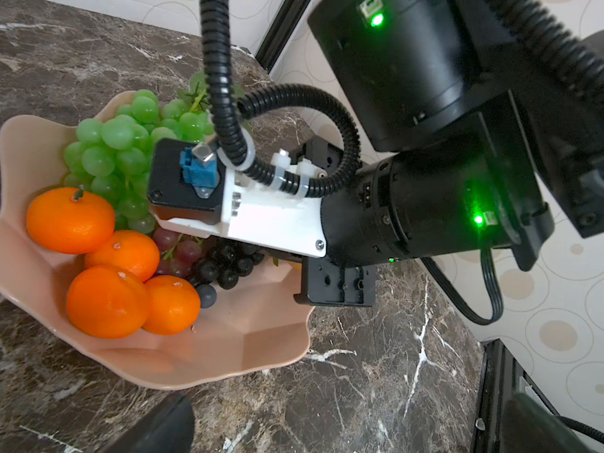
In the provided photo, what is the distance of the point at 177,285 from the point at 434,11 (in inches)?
8.86

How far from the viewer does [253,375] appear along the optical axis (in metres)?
0.29

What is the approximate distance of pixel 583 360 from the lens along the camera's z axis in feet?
1.65

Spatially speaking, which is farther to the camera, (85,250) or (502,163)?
(85,250)

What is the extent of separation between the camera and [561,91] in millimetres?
99

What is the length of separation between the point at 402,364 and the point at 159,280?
11.91 inches

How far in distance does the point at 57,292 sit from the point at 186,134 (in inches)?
5.39

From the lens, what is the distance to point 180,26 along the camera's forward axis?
0.55 metres

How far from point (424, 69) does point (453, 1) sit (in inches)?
0.94

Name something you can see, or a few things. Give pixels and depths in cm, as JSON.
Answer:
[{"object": "shallow pink wavy-rimmed bowl", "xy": [239, 349], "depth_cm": 25.2}]

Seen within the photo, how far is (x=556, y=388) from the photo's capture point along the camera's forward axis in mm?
541

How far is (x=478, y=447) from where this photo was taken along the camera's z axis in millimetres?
383

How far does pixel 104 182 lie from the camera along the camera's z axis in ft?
0.79

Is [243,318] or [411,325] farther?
[411,325]

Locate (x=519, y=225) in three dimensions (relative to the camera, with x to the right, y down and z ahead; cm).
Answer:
(9.5, -0.1, 12.7)

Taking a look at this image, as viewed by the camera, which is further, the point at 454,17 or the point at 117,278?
the point at 117,278

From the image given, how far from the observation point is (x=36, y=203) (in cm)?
21.5

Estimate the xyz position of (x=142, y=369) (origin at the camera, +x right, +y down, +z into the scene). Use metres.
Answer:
(-0.086, 0.074, 0.190)
